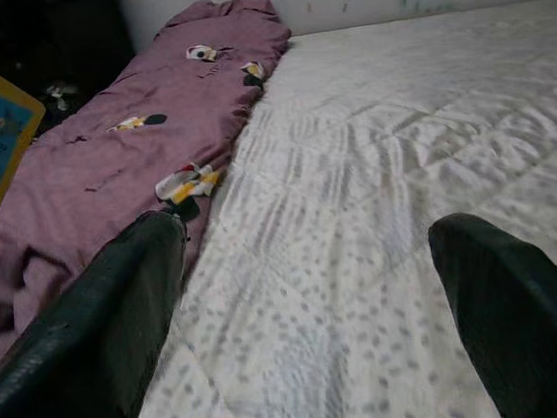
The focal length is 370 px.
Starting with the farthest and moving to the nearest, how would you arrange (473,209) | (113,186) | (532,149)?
1. (113,186)
2. (532,149)
3. (473,209)

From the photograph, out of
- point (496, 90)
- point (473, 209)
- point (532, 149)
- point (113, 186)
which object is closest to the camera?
point (473, 209)

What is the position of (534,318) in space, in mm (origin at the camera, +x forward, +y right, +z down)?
(64, 44, 19)

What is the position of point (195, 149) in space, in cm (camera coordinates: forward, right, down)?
(57.0, -12.7, -9.1)

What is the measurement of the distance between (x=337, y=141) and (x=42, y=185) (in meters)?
0.446

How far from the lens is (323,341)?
28.8cm

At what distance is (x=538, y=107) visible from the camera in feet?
1.772

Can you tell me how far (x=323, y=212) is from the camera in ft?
1.387

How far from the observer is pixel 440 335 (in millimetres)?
273

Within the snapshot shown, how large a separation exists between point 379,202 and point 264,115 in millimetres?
363

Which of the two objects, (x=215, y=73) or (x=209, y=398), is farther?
(x=215, y=73)

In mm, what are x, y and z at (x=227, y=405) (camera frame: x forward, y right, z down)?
(262, -35, 136)

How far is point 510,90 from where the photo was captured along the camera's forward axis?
1.980ft

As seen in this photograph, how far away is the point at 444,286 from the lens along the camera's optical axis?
0.099 metres

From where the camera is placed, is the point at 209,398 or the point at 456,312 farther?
the point at 209,398

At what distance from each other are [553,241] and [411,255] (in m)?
0.120

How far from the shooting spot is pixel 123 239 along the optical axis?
7.9 centimetres

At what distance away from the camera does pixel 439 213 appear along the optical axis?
0.383m

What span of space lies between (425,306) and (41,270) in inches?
11.13

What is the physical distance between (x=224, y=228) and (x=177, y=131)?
0.276 metres

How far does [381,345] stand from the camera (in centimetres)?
27.6

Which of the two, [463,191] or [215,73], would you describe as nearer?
[463,191]

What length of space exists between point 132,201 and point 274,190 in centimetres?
17.9
